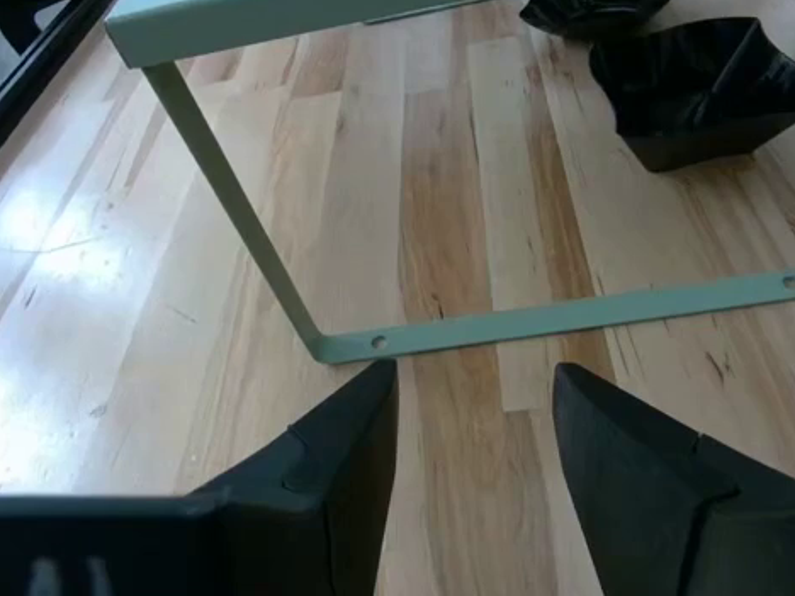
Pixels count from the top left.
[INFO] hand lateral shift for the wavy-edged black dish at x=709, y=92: 13.5 centimetres right
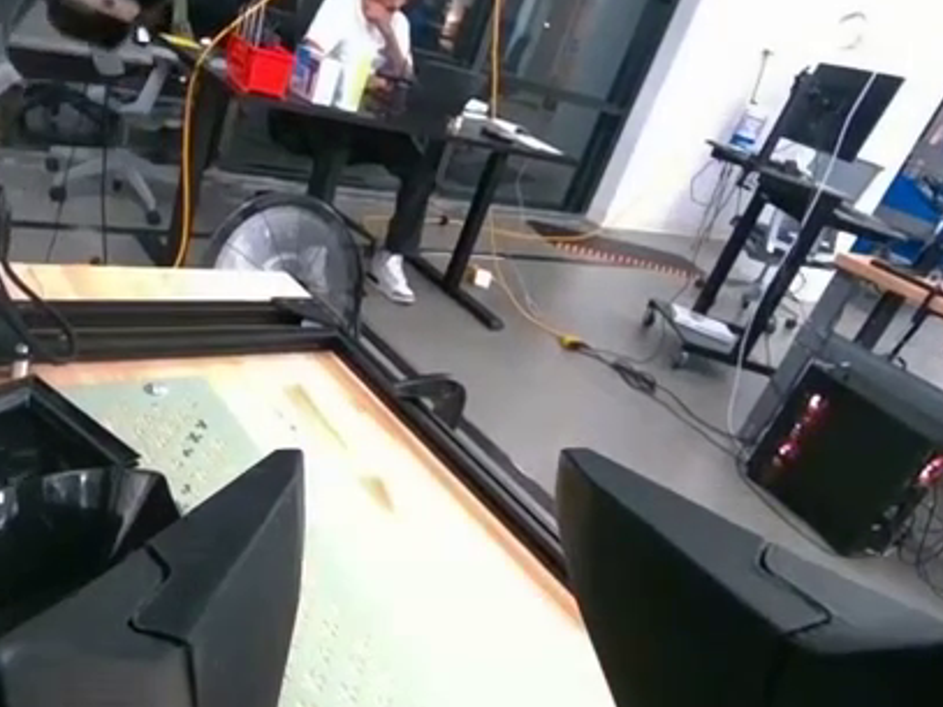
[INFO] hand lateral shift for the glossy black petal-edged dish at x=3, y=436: 14.1 centimetres left
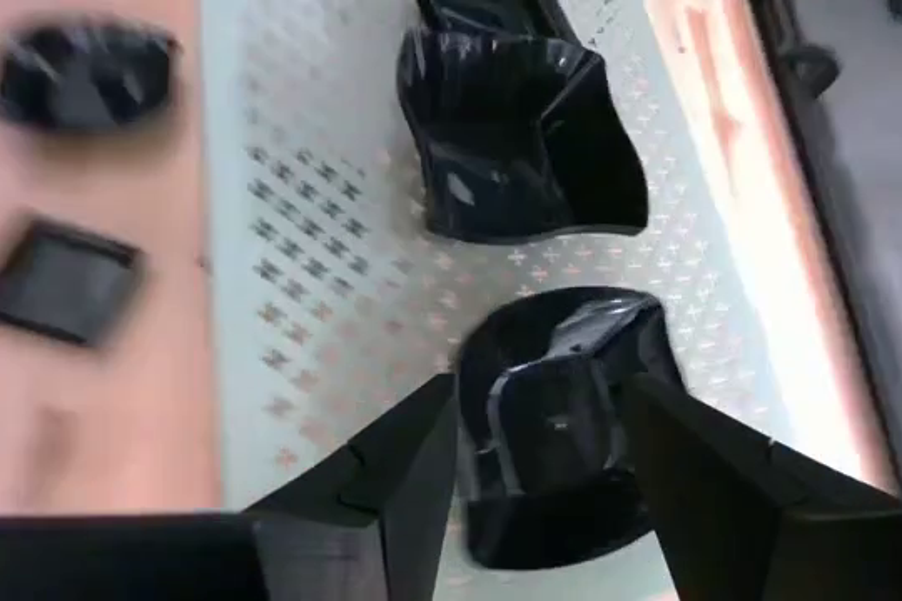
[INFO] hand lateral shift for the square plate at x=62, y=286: 24.6 centimetres left
